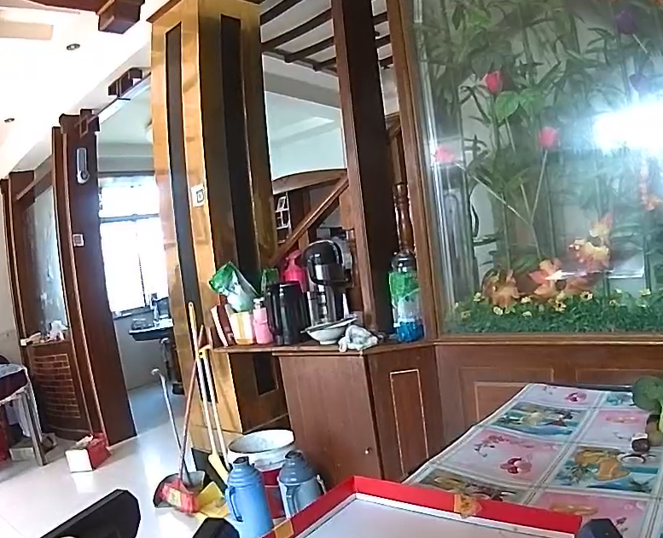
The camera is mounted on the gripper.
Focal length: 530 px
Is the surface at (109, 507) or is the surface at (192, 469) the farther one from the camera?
The surface at (192, 469).
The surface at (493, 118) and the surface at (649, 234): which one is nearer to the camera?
The surface at (649, 234).
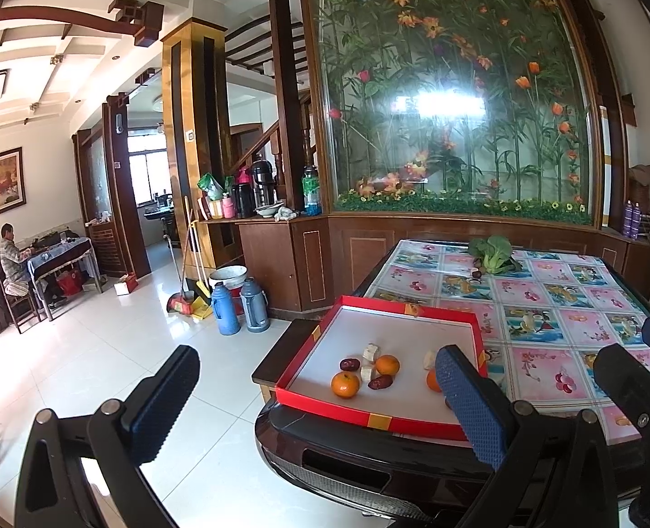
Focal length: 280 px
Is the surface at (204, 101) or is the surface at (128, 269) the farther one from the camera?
The surface at (128, 269).
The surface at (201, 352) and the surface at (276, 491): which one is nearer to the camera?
The surface at (276, 491).
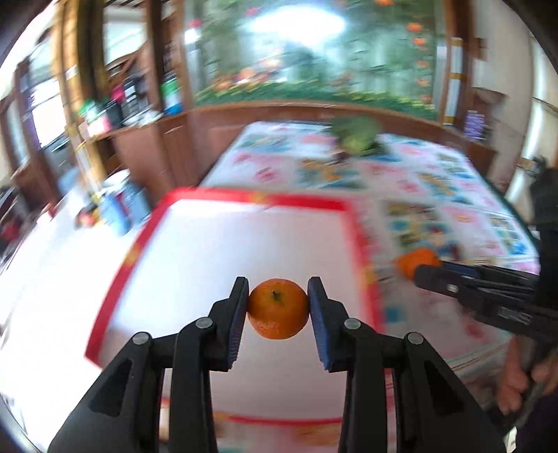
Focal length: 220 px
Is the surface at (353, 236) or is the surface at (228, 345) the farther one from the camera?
The surface at (353, 236).
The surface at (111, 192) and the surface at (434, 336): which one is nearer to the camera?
The surface at (434, 336).
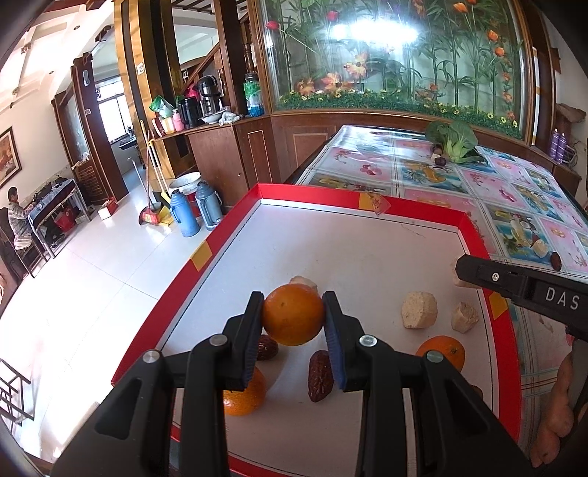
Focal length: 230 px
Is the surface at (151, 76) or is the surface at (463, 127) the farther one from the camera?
The surface at (151, 76).
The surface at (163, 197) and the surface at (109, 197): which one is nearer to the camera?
The surface at (163, 197).
